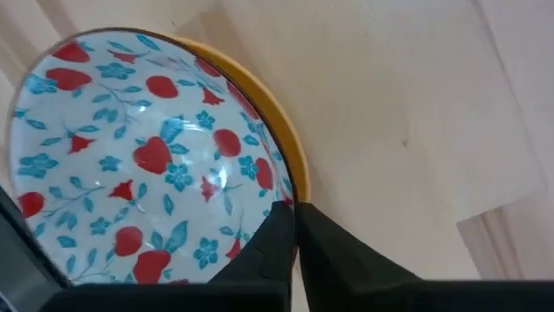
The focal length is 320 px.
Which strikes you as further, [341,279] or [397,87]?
[397,87]

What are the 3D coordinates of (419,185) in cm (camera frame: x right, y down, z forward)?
(7.3, 1.5, 16.8)

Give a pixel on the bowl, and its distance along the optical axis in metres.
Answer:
(192, 206), 0.167 metres

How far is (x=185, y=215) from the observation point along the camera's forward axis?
166 mm

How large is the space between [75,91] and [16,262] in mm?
168

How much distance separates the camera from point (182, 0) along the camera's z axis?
15.4 centimetres

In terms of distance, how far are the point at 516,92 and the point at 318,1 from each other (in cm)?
9.9

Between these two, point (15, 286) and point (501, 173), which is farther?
point (15, 286)

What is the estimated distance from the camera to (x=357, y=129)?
16.3 cm

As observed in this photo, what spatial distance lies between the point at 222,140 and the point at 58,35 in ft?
0.345

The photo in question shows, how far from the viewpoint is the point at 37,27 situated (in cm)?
16.5

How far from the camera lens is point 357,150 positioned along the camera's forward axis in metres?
0.167

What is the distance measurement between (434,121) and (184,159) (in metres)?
0.124

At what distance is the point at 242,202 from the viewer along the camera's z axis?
16.3cm

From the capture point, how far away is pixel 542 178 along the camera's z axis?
0.161 m

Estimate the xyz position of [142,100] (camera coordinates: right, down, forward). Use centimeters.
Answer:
(-6.0, -2.5, 14.2)

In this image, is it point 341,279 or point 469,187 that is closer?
point 341,279

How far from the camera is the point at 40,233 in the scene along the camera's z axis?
0.133 meters
